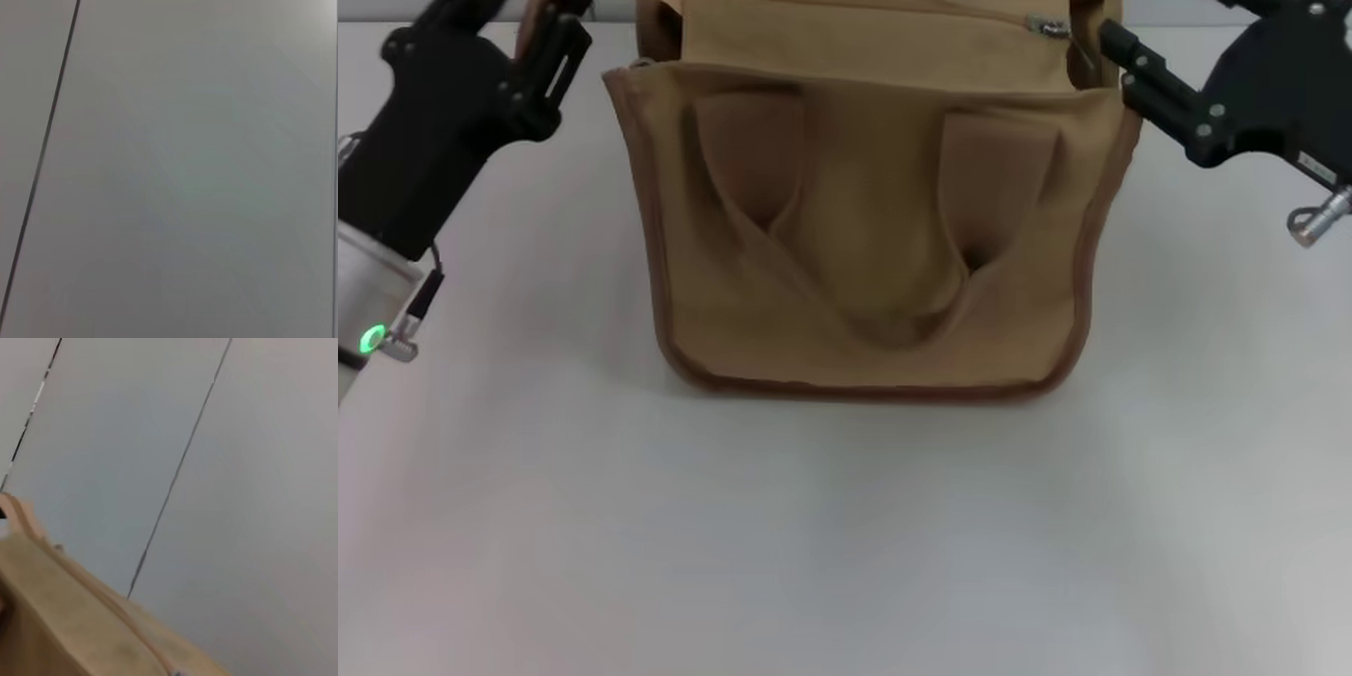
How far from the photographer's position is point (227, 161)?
508 mm

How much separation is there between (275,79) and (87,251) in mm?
332

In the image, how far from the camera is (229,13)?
0.545 m

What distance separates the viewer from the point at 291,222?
54.6 cm

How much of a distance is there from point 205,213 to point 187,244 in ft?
0.137

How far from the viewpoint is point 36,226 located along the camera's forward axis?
16.60 inches

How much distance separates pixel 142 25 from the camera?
1.637ft

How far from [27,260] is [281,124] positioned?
353 mm

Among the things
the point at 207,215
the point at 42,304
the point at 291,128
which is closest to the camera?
the point at 42,304

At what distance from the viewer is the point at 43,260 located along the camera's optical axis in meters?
0.417

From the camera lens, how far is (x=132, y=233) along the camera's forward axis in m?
0.448

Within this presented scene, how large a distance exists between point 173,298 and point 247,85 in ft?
0.904

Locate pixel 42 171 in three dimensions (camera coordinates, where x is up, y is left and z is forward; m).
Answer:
(-0.002, 0.125, 0.431)

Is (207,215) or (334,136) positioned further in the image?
(334,136)

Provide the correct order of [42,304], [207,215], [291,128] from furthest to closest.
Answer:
[291,128]
[207,215]
[42,304]

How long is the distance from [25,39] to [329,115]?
16.74 inches

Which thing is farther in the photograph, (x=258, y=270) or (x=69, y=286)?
(x=258, y=270)

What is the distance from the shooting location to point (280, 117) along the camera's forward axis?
0.566m

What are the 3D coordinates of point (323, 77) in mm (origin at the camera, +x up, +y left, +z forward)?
(135, -227, 633)

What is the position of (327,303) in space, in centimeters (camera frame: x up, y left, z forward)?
(-17.7, -20.9, 56.5)

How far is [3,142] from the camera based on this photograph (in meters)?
0.434

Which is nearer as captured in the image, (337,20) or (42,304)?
(42,304)

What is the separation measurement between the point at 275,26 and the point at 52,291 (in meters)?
0.439
